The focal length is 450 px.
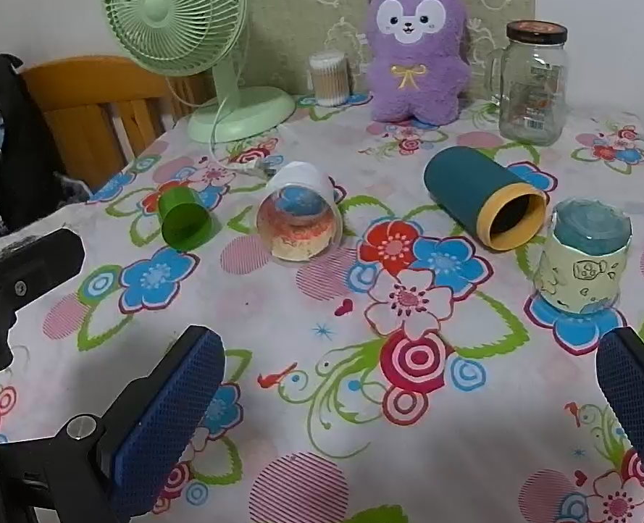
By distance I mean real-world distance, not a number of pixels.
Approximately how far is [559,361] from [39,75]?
1166 mm

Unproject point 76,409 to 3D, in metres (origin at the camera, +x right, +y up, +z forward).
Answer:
(-0.202, -0.122, 0.307)

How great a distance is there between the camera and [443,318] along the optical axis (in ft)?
1.04

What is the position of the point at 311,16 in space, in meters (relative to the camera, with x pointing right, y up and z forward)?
(-0.029, 0.374, 0.617)

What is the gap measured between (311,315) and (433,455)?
14.5cm

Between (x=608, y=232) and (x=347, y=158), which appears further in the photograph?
(x=347, y=158)

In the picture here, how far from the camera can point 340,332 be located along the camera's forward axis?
1.073ft

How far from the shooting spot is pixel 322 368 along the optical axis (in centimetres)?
30.6

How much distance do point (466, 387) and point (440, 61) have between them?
1.355 feet

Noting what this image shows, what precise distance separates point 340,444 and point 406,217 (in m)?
0.23

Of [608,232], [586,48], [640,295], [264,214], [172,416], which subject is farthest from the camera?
[586,48]

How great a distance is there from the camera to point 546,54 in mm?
402

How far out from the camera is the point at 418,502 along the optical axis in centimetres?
22.2

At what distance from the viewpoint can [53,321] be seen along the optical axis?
38.8 cm

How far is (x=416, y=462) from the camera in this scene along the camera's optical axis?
24.1 centimetres

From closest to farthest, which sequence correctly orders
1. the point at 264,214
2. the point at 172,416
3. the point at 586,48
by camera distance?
the point at 172,416, the point at 264,214, the point at 586,48

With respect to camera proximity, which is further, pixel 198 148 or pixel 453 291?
pixel 198 148

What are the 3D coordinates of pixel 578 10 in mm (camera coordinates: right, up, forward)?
(340, 340, 462)

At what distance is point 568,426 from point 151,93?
2.770 ft

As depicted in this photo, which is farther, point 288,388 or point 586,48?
point 586,48

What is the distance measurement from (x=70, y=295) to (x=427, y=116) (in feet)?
1.57

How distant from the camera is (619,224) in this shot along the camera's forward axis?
254mm

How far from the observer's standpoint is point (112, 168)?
986 millimetres
